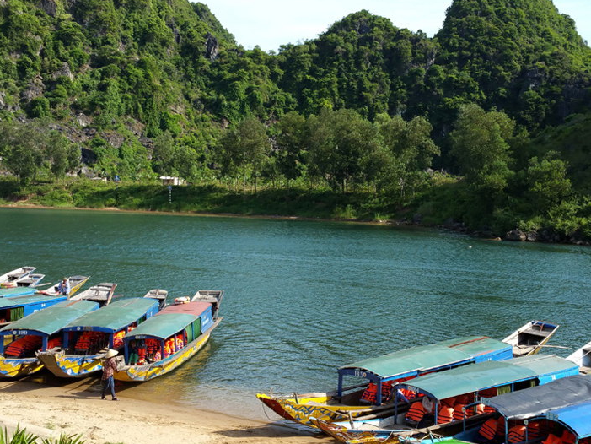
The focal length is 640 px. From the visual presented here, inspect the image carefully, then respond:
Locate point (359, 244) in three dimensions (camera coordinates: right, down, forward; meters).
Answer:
(7.75, 2.70, 76.83)

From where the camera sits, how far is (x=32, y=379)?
96.2ft

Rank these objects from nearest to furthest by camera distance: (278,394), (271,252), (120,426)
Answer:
(120,426) < (278,394) < (271,252)

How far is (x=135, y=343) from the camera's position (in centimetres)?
2927

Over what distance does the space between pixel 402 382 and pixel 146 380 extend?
40.4ft

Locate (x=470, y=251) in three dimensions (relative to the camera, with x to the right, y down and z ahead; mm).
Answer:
(19816, 3307, 71935)

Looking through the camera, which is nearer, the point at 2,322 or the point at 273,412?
the point at 273,412

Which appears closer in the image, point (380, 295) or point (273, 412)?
point (273, 412)

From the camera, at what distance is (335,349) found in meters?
34.6

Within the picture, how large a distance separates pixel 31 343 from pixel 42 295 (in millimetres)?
9419

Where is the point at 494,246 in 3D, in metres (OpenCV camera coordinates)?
(24.13, 3.02, 76.73)

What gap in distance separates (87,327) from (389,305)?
73.4ft

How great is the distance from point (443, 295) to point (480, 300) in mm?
2836

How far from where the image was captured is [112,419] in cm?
2385

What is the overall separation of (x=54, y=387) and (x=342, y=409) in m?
13.6

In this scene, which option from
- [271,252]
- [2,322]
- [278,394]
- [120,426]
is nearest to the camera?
[120,426]

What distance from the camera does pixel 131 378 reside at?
27.6 meters

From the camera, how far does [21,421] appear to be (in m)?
21.5

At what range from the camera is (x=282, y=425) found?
24.3m

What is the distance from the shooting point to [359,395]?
23.8 m

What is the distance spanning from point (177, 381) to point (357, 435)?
38.2 feet

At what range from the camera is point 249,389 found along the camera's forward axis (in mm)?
28783
